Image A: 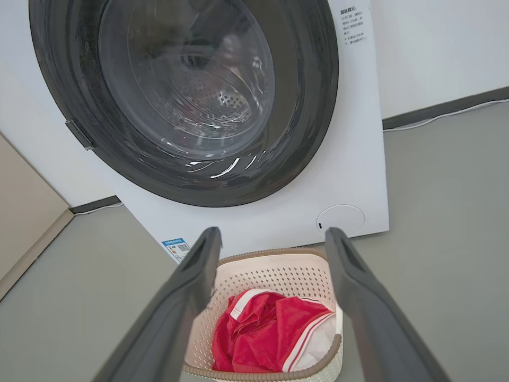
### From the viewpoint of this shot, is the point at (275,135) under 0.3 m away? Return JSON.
{"value": false}

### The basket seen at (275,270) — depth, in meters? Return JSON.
{"value_m": 0.559}

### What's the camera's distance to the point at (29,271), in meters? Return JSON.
{"value_m": 1.300}

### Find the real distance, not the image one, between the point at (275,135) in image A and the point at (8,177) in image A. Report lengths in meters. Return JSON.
{"value_m": 1.498}

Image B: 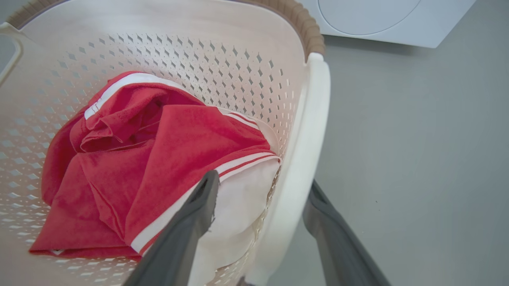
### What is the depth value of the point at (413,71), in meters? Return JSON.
{"value_m": 0.262}

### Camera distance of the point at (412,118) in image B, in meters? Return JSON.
{"value_m": 0.239}

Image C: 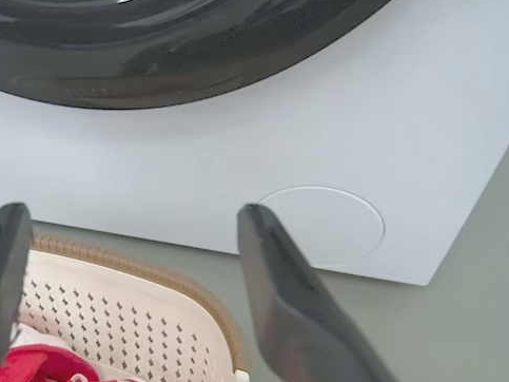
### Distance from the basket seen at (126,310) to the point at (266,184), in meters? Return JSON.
{"value_m": 0.173}

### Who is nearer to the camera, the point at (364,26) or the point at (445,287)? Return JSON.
{"value": "point at (364,26)"}

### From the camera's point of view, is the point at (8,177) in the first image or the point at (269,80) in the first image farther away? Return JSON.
{"value": "point at (8,177) in the first image"}

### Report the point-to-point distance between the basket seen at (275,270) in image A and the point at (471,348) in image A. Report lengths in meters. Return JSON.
{"value_m": 0.367}

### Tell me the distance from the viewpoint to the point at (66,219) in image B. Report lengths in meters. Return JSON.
{"value_m": 0.147}

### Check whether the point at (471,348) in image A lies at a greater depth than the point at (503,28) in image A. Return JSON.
{"value": false}

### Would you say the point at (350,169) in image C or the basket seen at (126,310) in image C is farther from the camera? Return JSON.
{"value": "point at (350,169) in image C"}

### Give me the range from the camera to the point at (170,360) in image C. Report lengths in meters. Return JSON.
{"value_m": 0.397}

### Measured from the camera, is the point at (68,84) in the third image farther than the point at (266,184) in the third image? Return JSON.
{"value": false}

